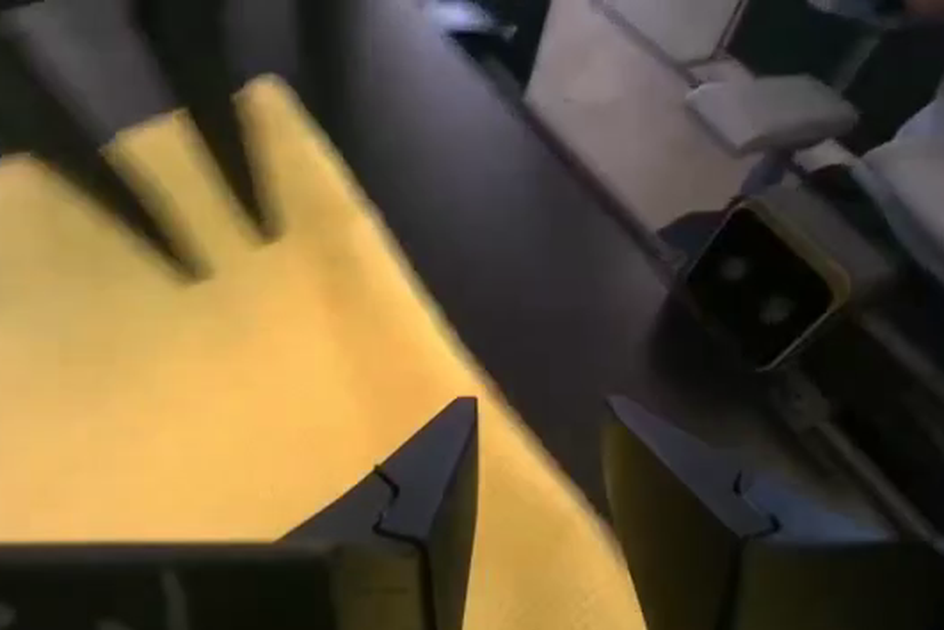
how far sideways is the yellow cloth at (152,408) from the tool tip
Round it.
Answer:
left 9 centimeters
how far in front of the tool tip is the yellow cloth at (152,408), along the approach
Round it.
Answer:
3 centimeters
